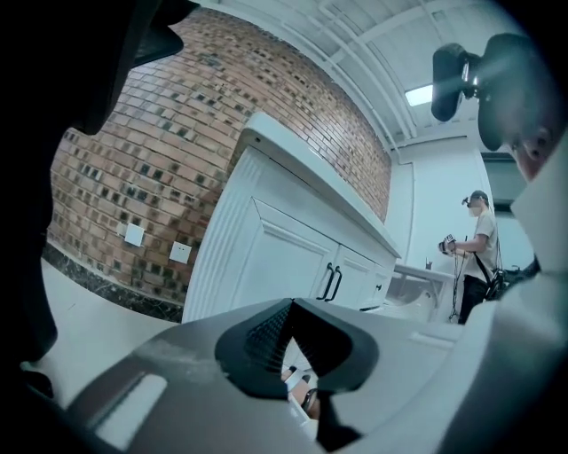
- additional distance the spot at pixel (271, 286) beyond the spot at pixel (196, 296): 3.3 inches
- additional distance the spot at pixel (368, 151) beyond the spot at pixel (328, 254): 37.2 inches
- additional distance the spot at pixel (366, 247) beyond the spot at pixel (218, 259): 10.3 inches
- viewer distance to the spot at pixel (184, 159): 19.8 inches
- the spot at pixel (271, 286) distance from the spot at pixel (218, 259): 5.1 inches
